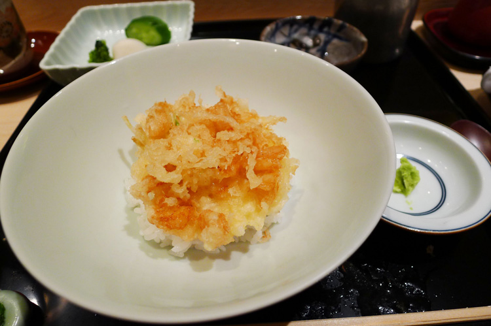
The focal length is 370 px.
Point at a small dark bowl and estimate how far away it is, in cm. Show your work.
Position in the image: (319, 39)
Edges: (267, 26), (365, 49)
Size in pixels = √((365 - 267)² + (49 - 26)²) = 101 px
Real size ≈ 8.8 cm
Distance from the camera = focal length × real size / size in pixels = 370 × 8.8 / 101 = 32.2 cm
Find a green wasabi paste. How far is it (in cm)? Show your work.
Position in the image: (406, 178)
Edges: (403, 194), (408, 161)
Size in pixels = √((408 - 403)² + (194 - 161)²) = 33 px
Real size ≈ 2.1 cm
Distance from the camera = focal length × real size / size in pixels = 370 × 2.1 / 33 = 23.5 cm
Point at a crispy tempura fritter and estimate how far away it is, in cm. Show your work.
Position in the image: (210, 169)
Edges: (134, 142), (287, 190)
Size in pixels = √((287 - 134)² + (190 - 142)²) = 160 px
Real size ≈ 7.3 cm
Distance from the camera = focal length × real size / size in pixels = 370 × 7.3 / 160 = 16.9 cm
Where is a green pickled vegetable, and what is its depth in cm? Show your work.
Position in the image: (148, 31)
Edges: (126, 27), (170, 34)
Size in pixels = √((170 - 126)² + (34 - 27)²) = 45 px
Real size ≈ 4.0 cm
Distance from the camera = focal length × real size / size in pixels = 370 × 4.0 / 45 = 32.9 cm
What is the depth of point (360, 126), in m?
0.175
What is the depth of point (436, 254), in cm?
19.3
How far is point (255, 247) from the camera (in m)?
0.172
